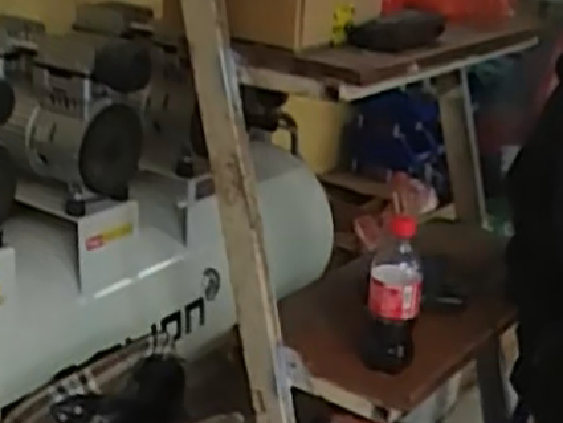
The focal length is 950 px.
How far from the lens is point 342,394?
1.135 meters

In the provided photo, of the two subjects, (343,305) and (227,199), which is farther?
(343,305)

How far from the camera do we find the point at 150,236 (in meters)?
1.342

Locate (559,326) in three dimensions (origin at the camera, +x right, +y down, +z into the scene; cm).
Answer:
(34.3, 14.2, 118.8)

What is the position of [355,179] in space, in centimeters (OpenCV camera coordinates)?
(16.1, -6.9, 207.0)

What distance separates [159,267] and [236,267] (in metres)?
0.219

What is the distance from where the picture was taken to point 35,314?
1.200 metres

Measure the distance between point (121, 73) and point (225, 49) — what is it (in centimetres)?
16.6

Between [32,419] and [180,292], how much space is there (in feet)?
1.081

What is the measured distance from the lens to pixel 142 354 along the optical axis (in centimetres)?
114.9

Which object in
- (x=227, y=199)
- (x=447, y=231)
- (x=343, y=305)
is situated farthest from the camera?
(x=447, y=231)

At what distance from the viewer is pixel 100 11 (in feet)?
3.950

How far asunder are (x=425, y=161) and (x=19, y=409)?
1.274m

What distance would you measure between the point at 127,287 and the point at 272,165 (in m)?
0.354

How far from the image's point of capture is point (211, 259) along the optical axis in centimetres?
134.5

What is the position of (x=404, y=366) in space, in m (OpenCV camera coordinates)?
(0.147, 0.186, 1.144)

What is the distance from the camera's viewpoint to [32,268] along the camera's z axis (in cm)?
118.3

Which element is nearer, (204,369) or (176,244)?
(176,244)

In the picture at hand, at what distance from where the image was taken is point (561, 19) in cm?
203.4

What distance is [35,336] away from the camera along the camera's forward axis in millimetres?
1201

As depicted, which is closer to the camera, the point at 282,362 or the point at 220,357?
the point at 282,362

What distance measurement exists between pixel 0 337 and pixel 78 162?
25.7 centimetres

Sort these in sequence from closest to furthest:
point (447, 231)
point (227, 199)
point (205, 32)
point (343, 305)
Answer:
point (205, 32), point (227, 199), point (343, 305), point (447, 231)
